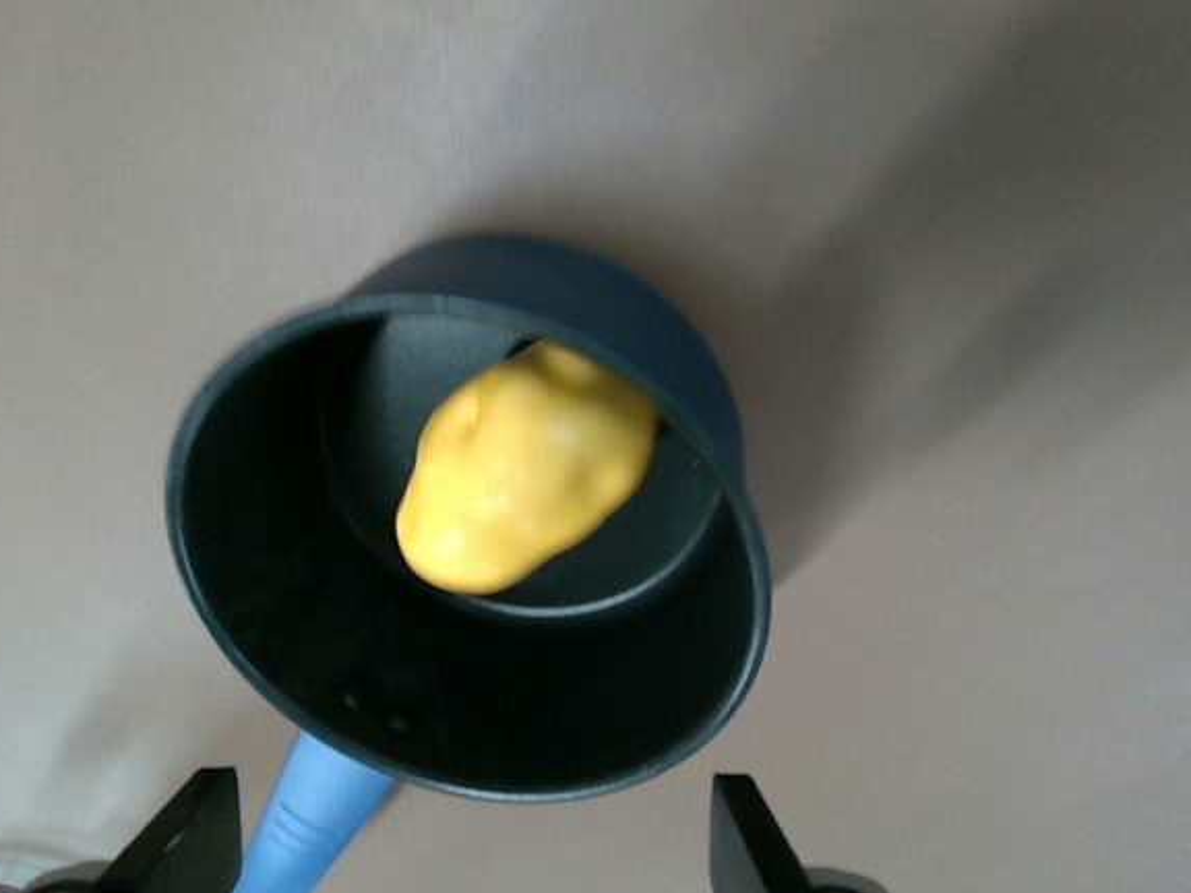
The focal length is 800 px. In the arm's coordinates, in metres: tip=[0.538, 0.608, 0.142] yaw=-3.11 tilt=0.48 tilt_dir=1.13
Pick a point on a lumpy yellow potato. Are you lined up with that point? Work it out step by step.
Lumpy yellow potato: pixel (538, 445)
Going straight down, the gripper lands at: (567, 545)
Gap right in the image: about -0.008 m
Gap up in the image: about 0.033 m
Image right, in the arm's axes = (cos(yaw), sin(yaw)) = (cos(-3.11), sin(-3.11)) = (-1.000, -0.032)
Image up, in the arm's axes = (-sin(yaw), cos(yaw)) = (0.032, -1.000)
Move = gap right * image right + gap up * image up = -0.008 * (-1.000, -0.032) + 0.033 * (0.032, -1.000) = (0.009, -0.033) m
Goal = tip + move = (0.538, 0.608) + (0.009, -0.033) = (0.547, 0.575) m
Length of the move = sqrt(0.009^2 + (-0.033)^2) = 0.034 m
Lined up (within 0.02 m)? 0.034 >= 0.02, so no
